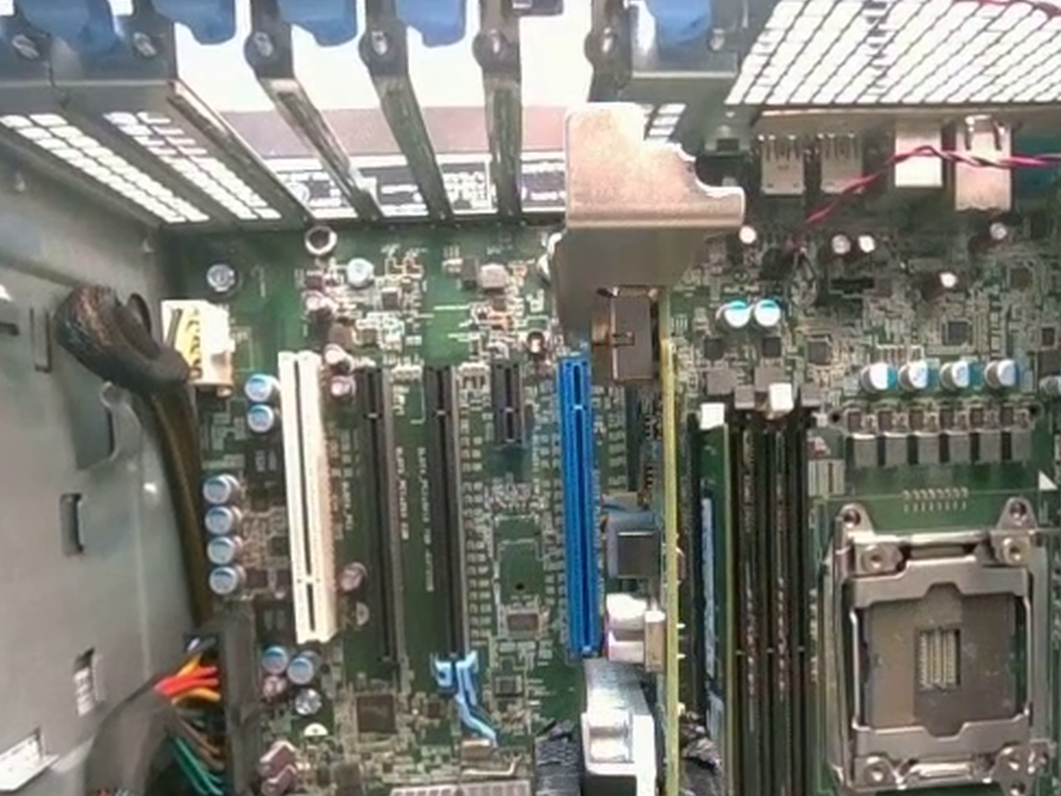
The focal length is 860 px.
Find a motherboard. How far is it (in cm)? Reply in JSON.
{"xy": [927, 392], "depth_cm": 27.9}
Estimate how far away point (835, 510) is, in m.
0.280
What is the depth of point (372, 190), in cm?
23.6
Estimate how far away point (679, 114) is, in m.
0.181
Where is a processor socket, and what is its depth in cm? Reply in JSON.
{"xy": [938, 699], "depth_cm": 28.4}
